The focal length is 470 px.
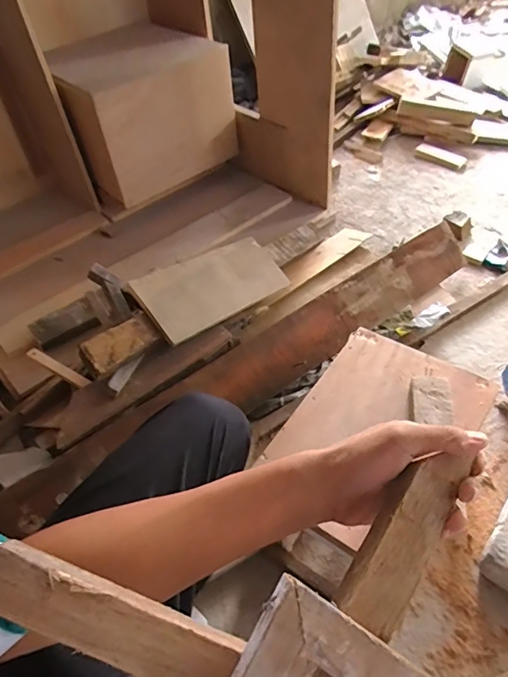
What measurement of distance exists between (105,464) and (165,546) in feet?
0.714

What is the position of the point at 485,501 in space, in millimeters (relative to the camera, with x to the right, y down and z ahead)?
(392, 279, 784)

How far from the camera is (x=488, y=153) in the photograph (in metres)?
1.567

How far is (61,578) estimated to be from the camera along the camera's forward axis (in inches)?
10.85

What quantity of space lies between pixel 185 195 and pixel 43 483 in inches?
37.95

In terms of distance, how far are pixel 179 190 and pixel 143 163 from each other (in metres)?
0.186

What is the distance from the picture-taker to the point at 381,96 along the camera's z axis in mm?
1810

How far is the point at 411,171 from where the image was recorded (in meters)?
1.545

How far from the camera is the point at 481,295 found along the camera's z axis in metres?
1.110

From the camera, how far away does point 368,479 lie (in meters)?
0.338

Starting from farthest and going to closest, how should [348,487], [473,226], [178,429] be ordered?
[473,226], [178,429], [348,487]

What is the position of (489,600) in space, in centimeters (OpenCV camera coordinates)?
(35.9, 40.1, 69.4)

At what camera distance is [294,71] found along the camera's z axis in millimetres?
1267

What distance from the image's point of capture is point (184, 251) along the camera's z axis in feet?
4.152

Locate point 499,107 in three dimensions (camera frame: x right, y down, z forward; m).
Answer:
(0.838, -0.786, 1.684)

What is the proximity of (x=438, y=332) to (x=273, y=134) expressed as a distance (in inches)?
29.97

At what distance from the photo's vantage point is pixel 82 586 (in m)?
0.275

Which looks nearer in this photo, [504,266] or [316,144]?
[504,266]

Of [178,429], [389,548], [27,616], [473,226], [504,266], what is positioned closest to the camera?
[27,616]

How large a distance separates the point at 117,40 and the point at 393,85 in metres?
1.000

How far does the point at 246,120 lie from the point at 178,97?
0.874 feet

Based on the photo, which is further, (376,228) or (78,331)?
(376,228)

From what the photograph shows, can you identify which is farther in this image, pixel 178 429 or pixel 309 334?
pixel 309 334
